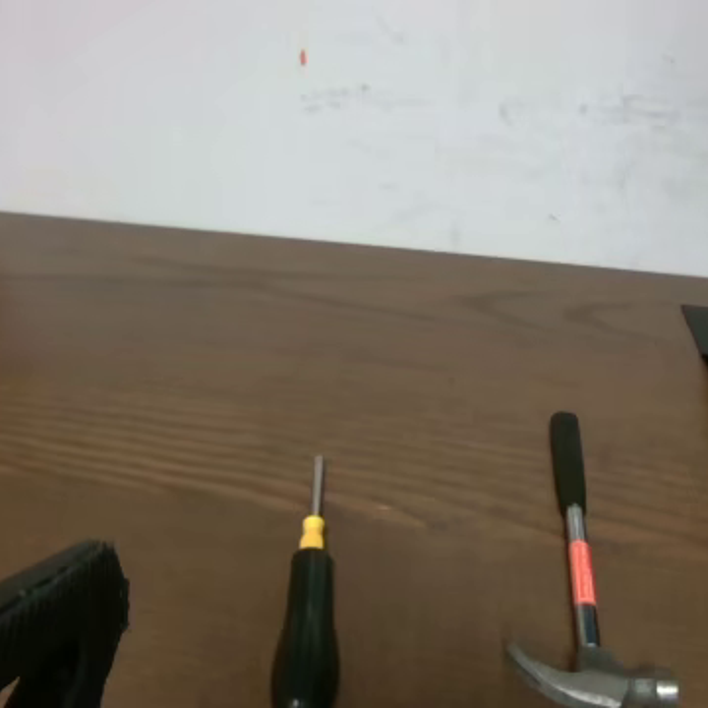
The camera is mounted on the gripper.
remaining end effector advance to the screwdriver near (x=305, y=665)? 9.3 centimetres.
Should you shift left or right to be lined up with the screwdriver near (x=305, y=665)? Left.
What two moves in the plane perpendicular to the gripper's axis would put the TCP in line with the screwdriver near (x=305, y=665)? 5.0 centimetres left, then 13.8 centimetres down.
